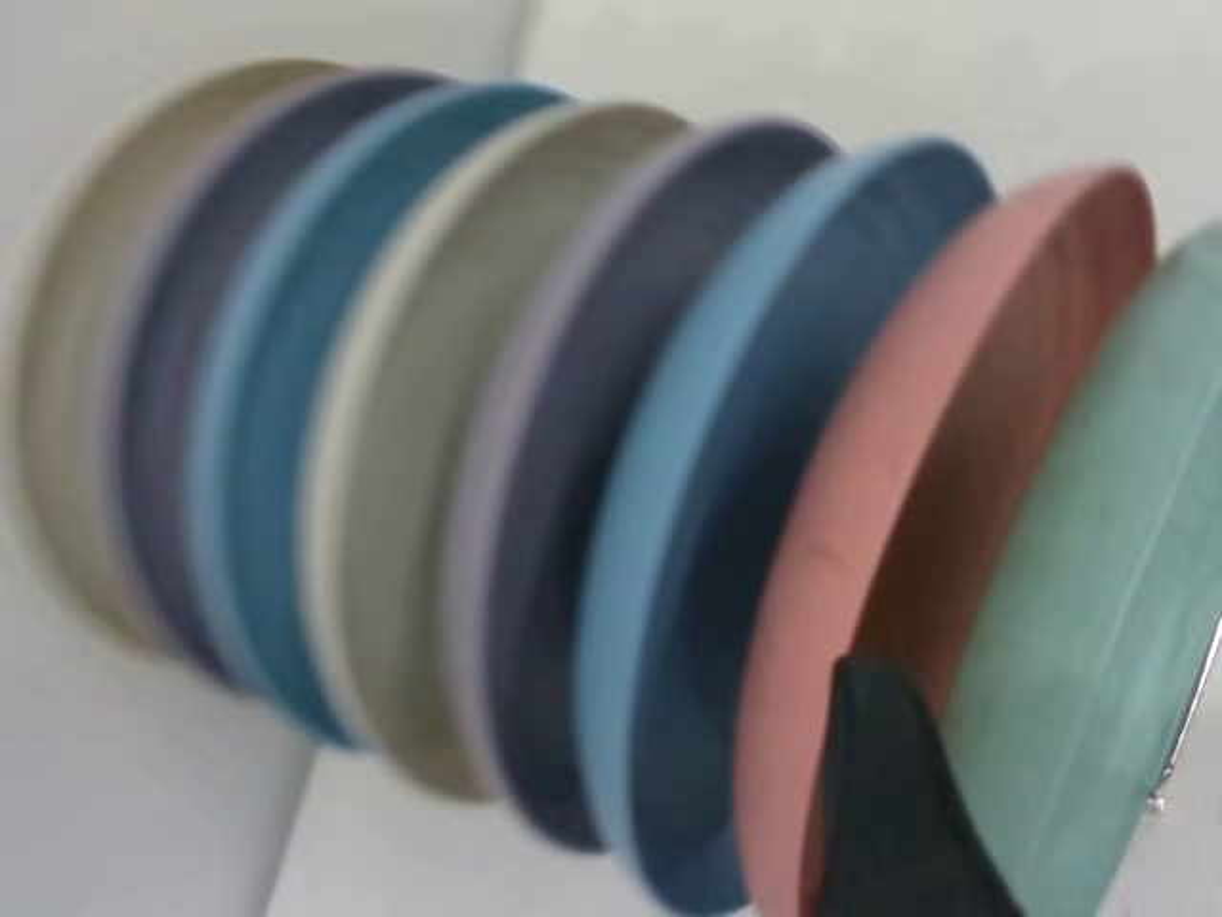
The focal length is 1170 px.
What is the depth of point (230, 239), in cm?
28.9
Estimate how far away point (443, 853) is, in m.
0.447
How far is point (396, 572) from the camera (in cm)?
26.1
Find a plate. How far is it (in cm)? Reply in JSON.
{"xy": [461, 272], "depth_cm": 26.2}
